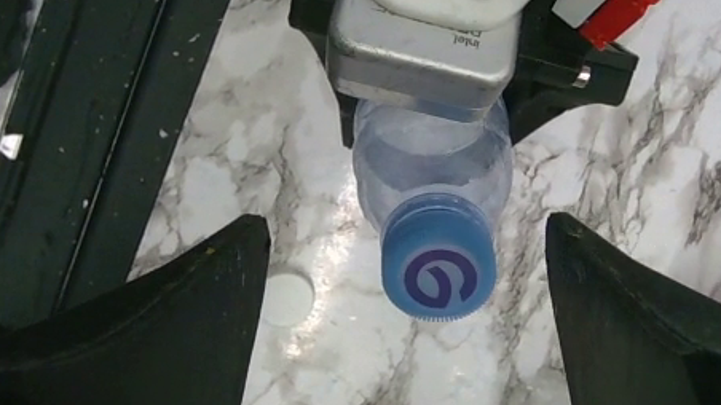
**Question:** Ranked by vertical place in the image, with rank 1 nearest the top edge, which of the blue cap at (434, 275) or the blue-labelled bottle at (429, 168) has the lower-numbered rank?
**Answer:** the blue-labelled bottle

**Question:** If the photo is trimmed a little at a time from the top, which of the blue-labelled bottle at (429, 168) or the blue cap at (434, 275) gets cut off first?
**Answer:** the blue-labelled bottle

